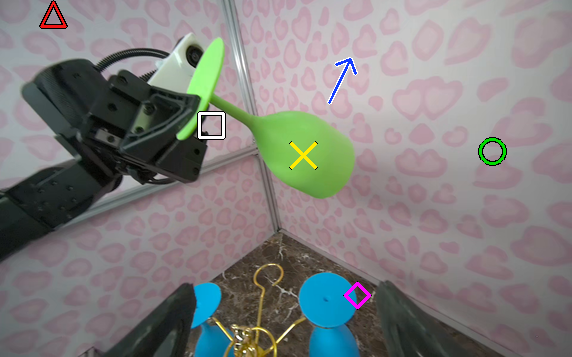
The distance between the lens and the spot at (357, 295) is 59.7 cm.
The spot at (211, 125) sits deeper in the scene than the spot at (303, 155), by 56.0 cm.
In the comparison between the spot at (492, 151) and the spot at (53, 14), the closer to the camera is the spot at (492, 151).
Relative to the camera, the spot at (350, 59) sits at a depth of 49.4 cm.
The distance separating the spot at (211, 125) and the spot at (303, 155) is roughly 65.3 cm.
